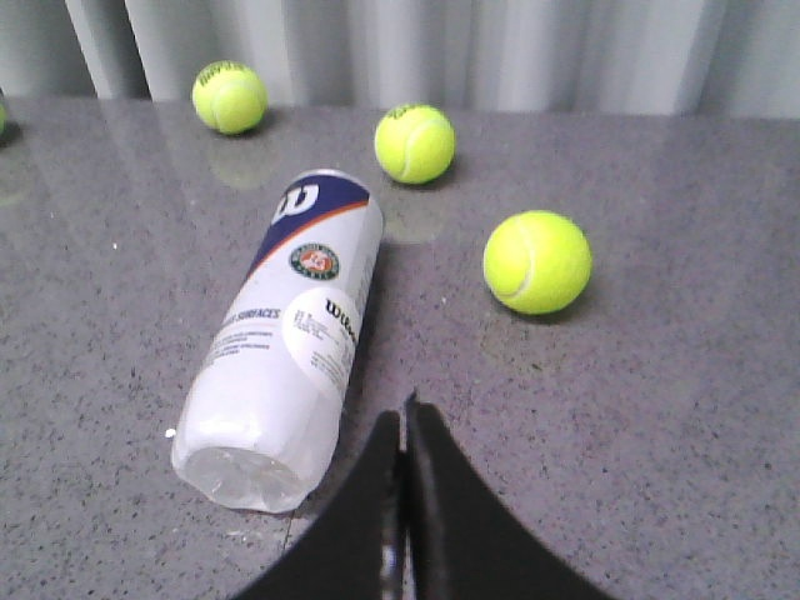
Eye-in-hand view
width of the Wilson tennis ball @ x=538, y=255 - 67 millimeters
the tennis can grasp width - 69 millimeters
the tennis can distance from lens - 262 millimeters
